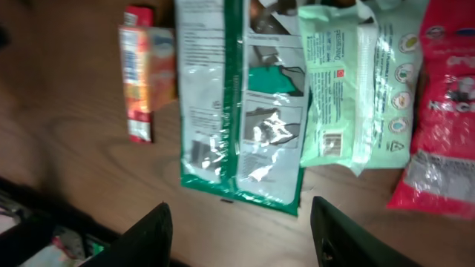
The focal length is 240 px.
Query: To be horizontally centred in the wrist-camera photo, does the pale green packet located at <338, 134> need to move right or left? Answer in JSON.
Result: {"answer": "left"}
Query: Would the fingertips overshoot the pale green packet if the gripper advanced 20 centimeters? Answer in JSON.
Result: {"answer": true}
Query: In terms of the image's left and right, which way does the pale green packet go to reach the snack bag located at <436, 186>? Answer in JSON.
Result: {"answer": "right"}
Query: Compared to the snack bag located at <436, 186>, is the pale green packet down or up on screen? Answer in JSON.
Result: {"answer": "up"}
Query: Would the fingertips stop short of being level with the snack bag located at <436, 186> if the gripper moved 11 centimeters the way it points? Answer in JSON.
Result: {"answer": false}
